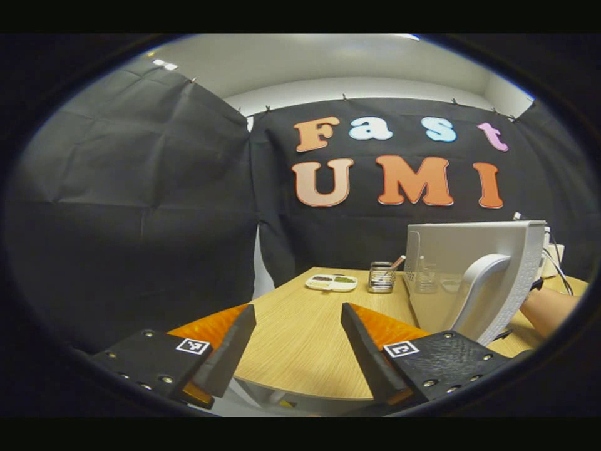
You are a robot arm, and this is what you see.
[request] Tell me the distance from the camera to the white divided dish located at <332, 282>. Round it.
[reply] 0.69m
[request] How far is the white divided dish located at <332, 282> to point <359, 162>? Round it.
[reply] 0.71m
[request] Which object has the greater depth, point <172, 128> or point <136, 261>?
[reply] point <172, 128>
[request] What is the depth value of point <346, 149>? Round it.
[reply] 1.02m
[request] From where this photo was taken, how far away is point <303, 180>? Round it.
[reply] 1.10m
[request] How far does point <457, 215> lie from the point of view of this shot? Round it.
[reply] 0.72m
[request] Which one's further back, point <461, 194> or point <359, 162>?
[reply] point <359, 162>
[request] Checking: how far is point <172, 128> from point <346, 149>? Round it.
[reply] 0.92m
